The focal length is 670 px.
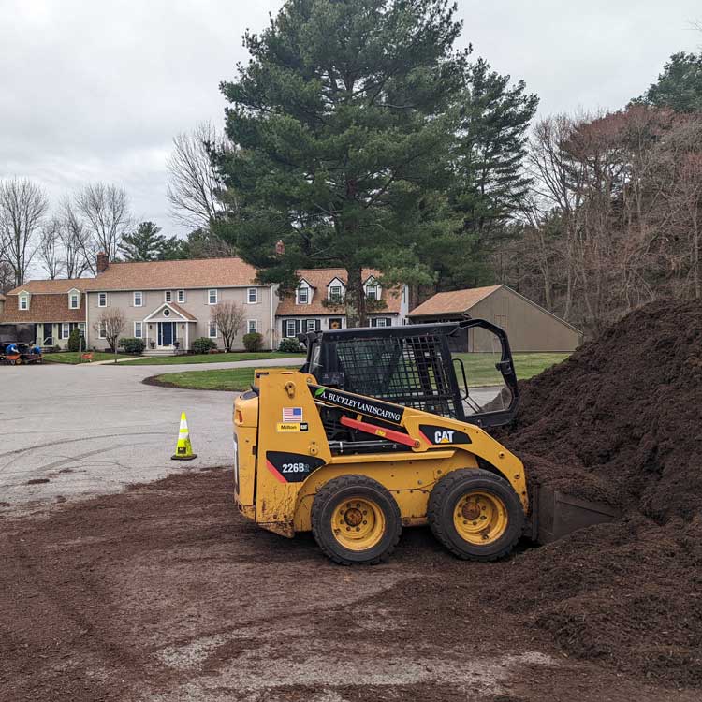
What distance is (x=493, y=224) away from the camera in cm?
5516

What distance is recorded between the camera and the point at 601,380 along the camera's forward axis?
6965mm

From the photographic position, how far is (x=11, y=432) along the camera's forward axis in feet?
44.0

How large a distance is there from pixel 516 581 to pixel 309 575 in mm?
1577

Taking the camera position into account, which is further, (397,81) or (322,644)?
(397,81)

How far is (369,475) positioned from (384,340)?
122 cm

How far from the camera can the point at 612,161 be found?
129 feet

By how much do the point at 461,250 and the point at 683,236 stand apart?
10.9m

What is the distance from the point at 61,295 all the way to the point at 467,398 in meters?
63.3

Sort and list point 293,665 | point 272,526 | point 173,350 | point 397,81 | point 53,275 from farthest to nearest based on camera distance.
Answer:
point 53,275
point 173,350
point 397,81
point 272,526
point 293,665

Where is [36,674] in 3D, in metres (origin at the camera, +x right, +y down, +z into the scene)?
(-1.71, 1.77, 3.68)

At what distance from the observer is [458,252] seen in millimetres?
29625

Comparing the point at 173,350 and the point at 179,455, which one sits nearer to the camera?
the point at 179,455

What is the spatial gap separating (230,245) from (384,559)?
79.6 ft

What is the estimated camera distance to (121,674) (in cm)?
368

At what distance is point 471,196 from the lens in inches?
1907

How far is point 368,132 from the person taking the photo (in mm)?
25234

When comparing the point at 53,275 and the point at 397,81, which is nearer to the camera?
the point at 397,81

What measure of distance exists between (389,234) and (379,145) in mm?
4027

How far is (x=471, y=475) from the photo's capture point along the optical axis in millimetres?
5473

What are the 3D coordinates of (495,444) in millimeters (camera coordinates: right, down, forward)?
(1228, 791, 5727)

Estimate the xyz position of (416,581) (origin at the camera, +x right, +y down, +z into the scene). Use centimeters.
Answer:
(49, 170, 498)

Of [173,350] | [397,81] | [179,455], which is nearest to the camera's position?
[179,455]
